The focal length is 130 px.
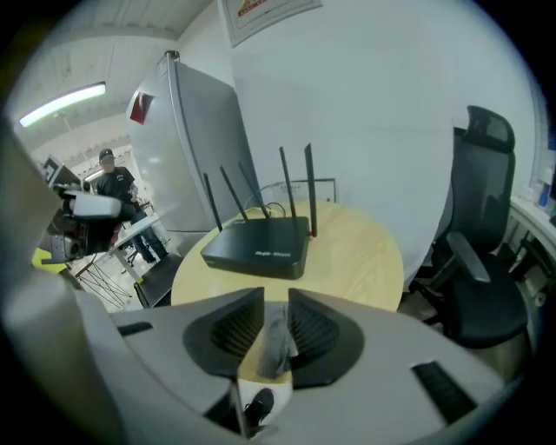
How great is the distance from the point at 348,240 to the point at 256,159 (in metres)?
0.591

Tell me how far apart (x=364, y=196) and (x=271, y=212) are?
0.407 meters

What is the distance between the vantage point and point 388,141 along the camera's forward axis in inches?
13.97

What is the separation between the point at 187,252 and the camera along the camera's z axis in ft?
2.508

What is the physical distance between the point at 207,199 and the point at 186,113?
38.7cm

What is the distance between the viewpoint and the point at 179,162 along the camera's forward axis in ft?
1.432

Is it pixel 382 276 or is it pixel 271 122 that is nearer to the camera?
pixel 382 276

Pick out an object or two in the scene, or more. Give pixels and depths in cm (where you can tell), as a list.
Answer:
- small grey cloth [276,338]
- router [260,244]: 28.3 cm

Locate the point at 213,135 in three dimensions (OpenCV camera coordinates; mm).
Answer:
(-319, -423, 546)

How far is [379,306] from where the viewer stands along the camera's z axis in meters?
0.150

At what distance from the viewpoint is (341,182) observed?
522mm

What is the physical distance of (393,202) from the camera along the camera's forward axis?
44.5 cm

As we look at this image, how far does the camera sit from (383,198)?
0.462 metres

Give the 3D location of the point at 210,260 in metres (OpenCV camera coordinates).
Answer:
(-0.158, 0.095, 0.284)

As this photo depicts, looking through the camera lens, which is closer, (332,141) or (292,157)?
(332,141)

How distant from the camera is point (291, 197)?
0.359m

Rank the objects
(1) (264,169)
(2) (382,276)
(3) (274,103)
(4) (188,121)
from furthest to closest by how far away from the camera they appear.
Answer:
(1) (264,169), (3) (274,103), (4) (188,121), (2) (382,276)

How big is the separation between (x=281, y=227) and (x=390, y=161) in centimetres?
49.4
